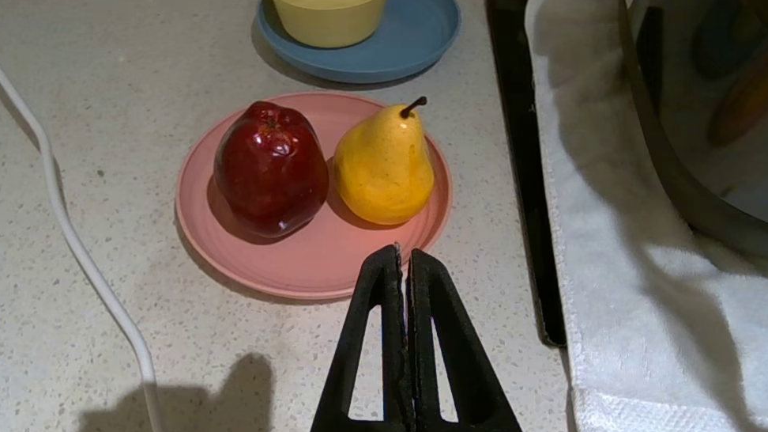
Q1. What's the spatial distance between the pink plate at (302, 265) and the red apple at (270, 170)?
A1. 70 millimetres

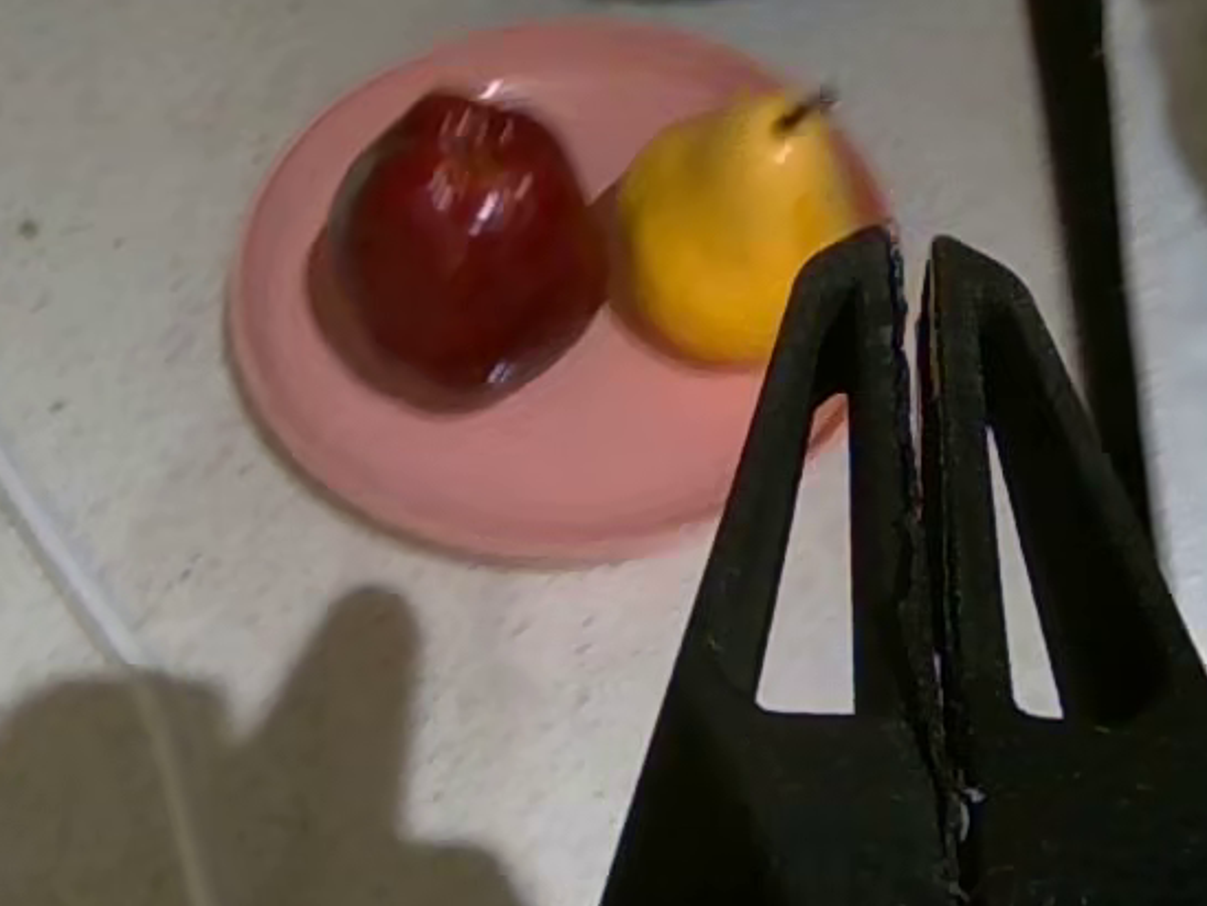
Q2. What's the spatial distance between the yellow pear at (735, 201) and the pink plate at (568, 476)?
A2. 87 millimetres

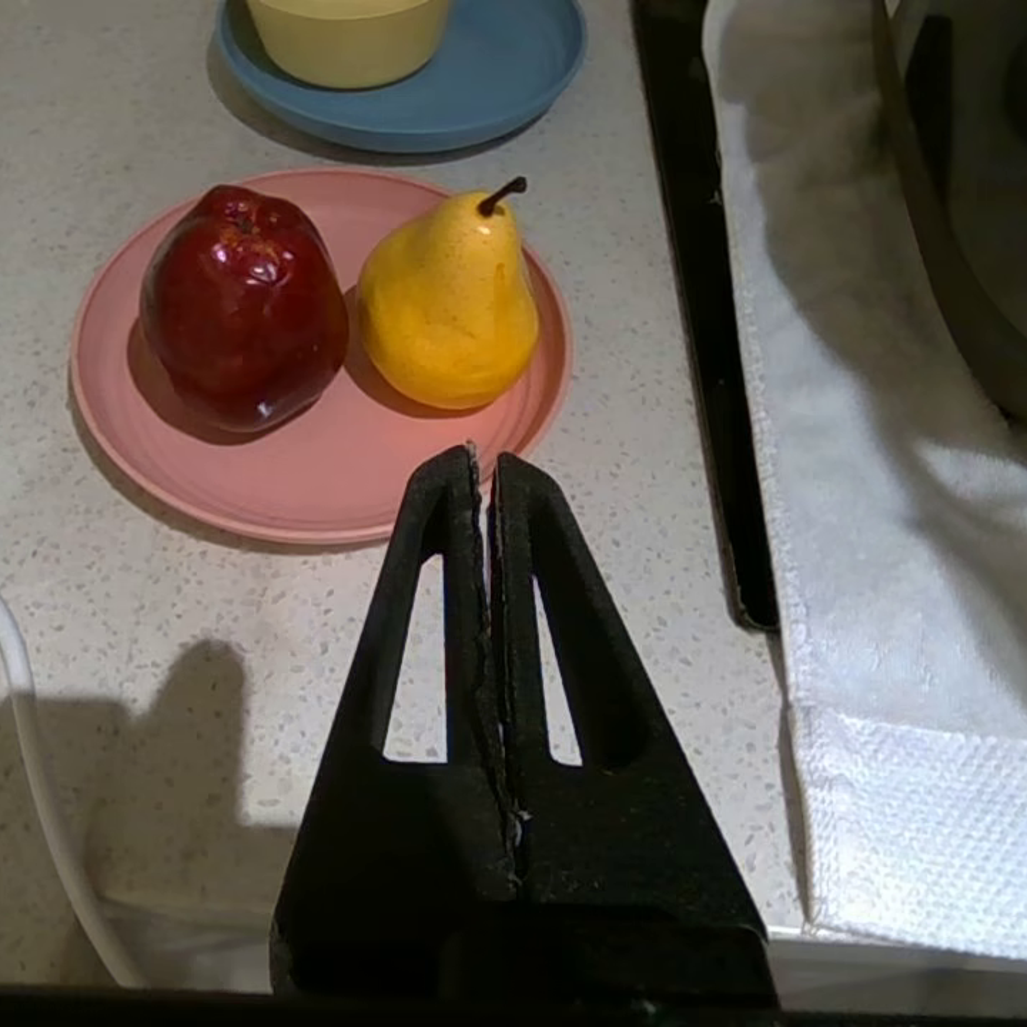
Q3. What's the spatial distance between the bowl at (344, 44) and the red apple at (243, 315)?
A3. 204 millimetres

